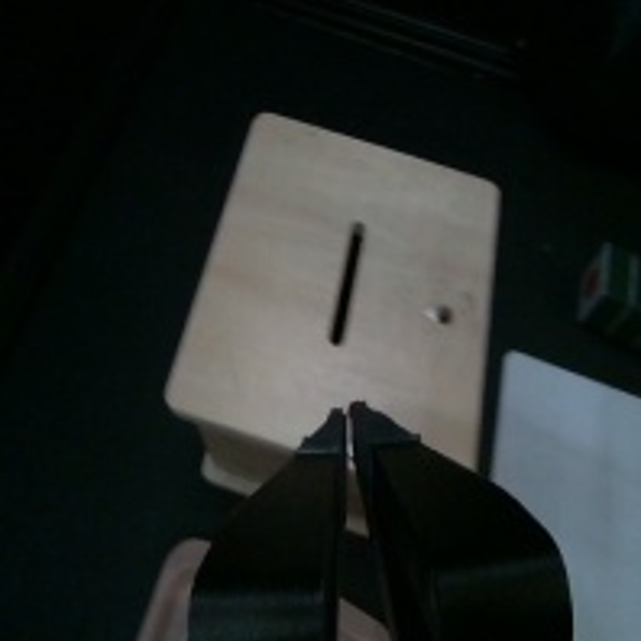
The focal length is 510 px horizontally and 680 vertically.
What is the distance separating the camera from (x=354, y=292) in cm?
26.6

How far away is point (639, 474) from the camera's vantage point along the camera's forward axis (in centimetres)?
35.1

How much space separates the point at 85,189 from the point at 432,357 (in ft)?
0.954

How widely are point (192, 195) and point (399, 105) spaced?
18.7 centimetres

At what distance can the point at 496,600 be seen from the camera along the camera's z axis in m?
0.069

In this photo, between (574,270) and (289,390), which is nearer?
(289,390)

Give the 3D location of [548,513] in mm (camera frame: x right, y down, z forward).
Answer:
(158, 100, 339)

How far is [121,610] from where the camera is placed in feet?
1.010

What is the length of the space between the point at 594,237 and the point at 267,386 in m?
0.313

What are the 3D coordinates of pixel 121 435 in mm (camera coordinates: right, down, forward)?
(-133, 58, 342)

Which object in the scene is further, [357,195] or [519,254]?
[519,254]

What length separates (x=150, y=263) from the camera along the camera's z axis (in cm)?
38.3

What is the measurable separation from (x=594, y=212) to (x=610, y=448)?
0.156m

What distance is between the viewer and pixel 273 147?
11.51 inches

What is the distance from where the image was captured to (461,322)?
0.263 metres

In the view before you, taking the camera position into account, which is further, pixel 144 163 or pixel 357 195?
pixel 144 163

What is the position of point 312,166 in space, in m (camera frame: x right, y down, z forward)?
(-0.004, -0.065, 0.289)

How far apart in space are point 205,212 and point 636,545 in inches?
14.21

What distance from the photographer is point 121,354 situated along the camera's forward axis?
0.360 m

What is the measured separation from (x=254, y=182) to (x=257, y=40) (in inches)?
8.50

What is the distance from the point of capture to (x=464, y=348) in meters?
0.258
